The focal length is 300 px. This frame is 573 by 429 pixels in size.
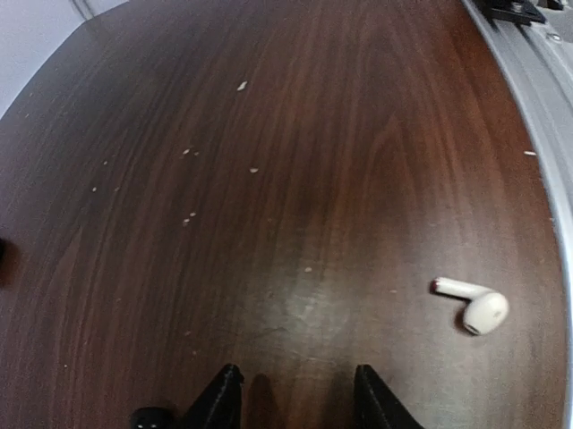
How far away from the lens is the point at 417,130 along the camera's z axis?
0.147m

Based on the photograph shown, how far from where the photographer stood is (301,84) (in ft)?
0.587

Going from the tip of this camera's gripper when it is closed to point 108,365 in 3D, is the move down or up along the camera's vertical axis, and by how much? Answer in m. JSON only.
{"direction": "down", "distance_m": 0.018}

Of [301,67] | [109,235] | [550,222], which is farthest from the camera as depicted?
[301,67]

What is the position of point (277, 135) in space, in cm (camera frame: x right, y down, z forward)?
(-1.0, -4.9, 16.2)

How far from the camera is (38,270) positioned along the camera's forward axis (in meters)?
0.156

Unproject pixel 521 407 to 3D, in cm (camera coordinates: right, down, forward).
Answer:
(9.0, 7.3, 8.0)

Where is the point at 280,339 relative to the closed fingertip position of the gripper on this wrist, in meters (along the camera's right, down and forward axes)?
(-0.007, -0.007, 0.021)

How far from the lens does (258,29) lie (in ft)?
0.744

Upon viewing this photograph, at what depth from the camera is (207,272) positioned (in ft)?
0.436

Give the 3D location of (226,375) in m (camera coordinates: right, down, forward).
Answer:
(-0.020, 0.046, 0.082)

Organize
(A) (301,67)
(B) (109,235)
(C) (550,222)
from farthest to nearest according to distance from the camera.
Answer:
1. (A) (301,67)
2. (B) (109,235)
3. (C) (550,222)

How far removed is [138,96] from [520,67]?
305 millimetres

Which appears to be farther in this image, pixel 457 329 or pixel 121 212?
pixel 121 212

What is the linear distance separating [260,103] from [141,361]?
0.160m

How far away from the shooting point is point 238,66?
0.666ft

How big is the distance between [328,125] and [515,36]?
20.3 centimetres

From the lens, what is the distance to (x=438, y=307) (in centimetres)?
10.7

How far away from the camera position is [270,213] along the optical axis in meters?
0.141

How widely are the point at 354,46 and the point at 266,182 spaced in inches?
5.13

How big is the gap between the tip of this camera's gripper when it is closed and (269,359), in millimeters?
21

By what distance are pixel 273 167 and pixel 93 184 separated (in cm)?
13.3

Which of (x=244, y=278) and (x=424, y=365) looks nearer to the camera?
(x=424, y=365)

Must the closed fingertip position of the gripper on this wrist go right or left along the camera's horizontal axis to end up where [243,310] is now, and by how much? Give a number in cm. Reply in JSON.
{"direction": "left", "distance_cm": 2.2}

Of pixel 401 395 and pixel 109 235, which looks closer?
pixel 401 395

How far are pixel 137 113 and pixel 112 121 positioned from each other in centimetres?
2.8

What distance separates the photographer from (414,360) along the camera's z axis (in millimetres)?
100
